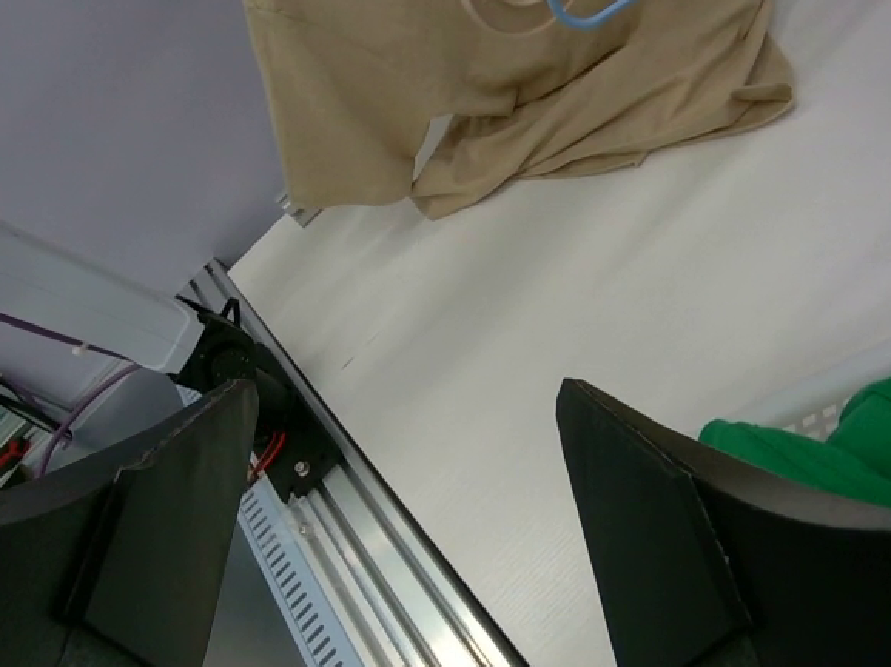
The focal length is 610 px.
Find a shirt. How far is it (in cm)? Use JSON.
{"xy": [514, 60], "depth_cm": 63.4}
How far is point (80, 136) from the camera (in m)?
0.672
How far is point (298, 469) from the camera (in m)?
0.551
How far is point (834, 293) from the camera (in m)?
0.416
